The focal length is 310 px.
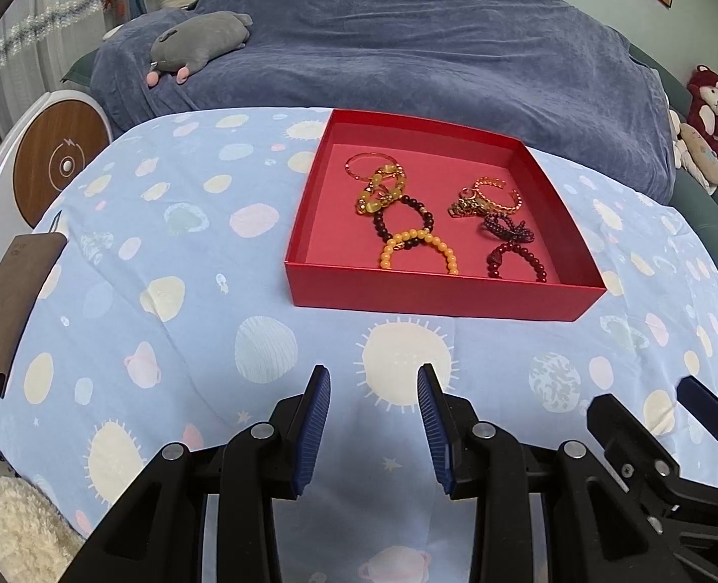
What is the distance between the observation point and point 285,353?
199 millimetres

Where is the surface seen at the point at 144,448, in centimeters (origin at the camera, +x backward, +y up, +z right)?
(-14.8, -10.3, -14.3)

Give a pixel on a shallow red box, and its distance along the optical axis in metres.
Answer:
[436,303], 0.208 metres

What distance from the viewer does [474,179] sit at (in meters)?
0.333

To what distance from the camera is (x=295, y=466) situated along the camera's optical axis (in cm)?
7.0

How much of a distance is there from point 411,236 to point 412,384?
0.124 meters

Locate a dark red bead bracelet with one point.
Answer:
(514, 262)

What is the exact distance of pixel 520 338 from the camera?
215mm

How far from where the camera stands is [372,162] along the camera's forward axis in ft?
1.090

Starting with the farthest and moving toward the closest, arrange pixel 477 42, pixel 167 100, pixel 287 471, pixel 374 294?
pixel 477 42 → pixel 167 100 → pixel 374 294 → pixel 287 471

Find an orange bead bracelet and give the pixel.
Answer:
(419, 246)

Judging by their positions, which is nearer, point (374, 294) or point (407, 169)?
point (374, 294)

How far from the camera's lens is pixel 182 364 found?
7.31 inches

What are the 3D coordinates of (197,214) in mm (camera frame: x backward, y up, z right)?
(-271, 77, -162)

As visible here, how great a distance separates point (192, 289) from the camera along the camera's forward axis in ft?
0.726

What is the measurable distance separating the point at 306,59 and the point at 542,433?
107.0 centimetres

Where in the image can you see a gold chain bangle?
[498, 194]

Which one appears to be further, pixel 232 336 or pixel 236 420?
pixel 232 336

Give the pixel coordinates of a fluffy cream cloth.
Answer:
(20, 538)

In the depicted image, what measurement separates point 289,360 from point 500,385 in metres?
0.146

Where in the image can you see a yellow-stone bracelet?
[380,191]

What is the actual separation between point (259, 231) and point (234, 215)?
3.8 cm

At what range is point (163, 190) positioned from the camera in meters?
0.296
